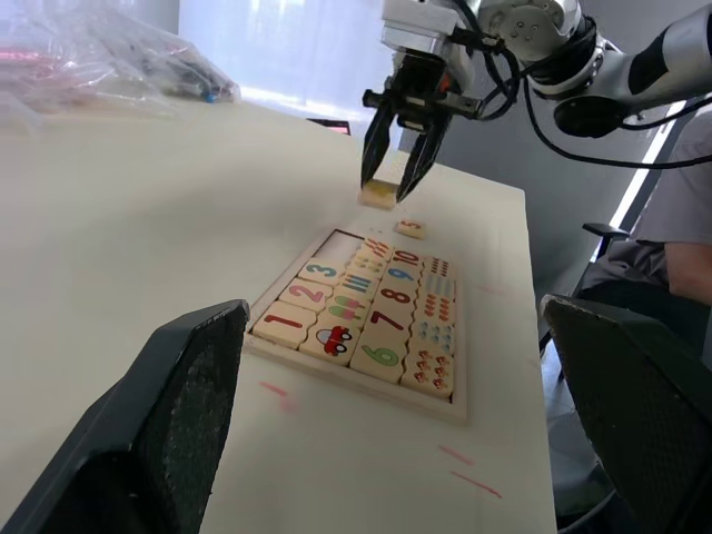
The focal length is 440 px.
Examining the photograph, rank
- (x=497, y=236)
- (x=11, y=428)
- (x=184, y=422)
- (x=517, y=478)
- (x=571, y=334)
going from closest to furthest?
(x=184, y=422), (x=571, y=334), (x=11, y=428), (x=517, y=478), (x=497, y=236)

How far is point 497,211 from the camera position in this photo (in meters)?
0.625

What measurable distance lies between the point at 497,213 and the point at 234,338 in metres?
0.578

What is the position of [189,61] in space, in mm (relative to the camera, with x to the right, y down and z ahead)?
(-307, -374, 797)

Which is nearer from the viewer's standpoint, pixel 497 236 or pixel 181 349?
pixel 181 349

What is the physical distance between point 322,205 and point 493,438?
0.301 meters

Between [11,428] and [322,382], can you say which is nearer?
[11,428]

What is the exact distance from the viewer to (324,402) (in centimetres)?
20.9

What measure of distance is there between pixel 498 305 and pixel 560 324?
272 mm

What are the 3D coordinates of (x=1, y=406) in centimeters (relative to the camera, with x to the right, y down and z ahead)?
(-13.2, 5.3, 16.0)

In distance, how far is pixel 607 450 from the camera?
0.255 ft

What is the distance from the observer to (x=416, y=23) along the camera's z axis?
0.308m

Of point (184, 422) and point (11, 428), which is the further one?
point (11, 428)

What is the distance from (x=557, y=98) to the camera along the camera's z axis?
43.9 centimetres

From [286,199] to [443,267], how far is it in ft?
0.563

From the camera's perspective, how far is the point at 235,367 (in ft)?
0.306

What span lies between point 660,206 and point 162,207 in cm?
98.3

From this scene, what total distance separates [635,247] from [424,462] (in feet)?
3.298

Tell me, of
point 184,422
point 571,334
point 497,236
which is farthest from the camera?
point 497,236

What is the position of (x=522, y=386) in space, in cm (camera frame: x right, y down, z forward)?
(10.1, 7.4, 26.5)

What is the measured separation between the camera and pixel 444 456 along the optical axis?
7.83 inches

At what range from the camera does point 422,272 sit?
36.6 cm

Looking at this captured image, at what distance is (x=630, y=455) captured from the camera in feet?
0.236
